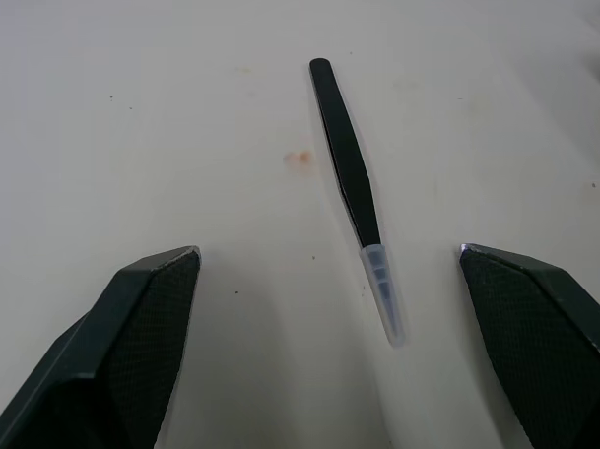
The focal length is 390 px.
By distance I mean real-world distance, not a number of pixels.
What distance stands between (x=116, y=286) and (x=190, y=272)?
0.085ft

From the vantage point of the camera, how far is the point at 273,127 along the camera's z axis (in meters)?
0.136

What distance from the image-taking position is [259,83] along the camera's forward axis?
152 mm

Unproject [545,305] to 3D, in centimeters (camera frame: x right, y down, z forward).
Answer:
(4.3, 1.4, 6.8)

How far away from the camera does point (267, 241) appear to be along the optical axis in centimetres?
10.9

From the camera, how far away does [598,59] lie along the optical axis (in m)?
0.153

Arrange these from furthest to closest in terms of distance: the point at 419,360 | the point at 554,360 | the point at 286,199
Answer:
the point at 286,199
the point at 419,360
the point at 554,360

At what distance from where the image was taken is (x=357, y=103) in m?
0.143

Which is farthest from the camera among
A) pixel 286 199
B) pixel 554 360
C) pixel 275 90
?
pixel 275 90

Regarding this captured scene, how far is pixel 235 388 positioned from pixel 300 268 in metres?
0.034

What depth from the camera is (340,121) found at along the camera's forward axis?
133mm

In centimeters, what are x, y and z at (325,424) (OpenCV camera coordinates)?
(0.6, 4.4, 8.5)

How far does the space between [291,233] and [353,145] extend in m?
0.039

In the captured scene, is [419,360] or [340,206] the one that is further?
[340,206]

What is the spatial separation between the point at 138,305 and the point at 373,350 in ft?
0.182

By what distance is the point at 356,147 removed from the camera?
127 millimetres

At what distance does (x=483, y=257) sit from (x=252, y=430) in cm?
6.4

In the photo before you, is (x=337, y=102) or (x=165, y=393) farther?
(x=337, y=102)

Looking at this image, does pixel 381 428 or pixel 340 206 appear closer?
pixel 381 428

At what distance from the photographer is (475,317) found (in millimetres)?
97

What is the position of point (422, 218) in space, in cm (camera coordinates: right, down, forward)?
(3.6, -0.2, 11.3)

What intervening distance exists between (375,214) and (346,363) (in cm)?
4.5

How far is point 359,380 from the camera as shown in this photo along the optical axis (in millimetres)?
89
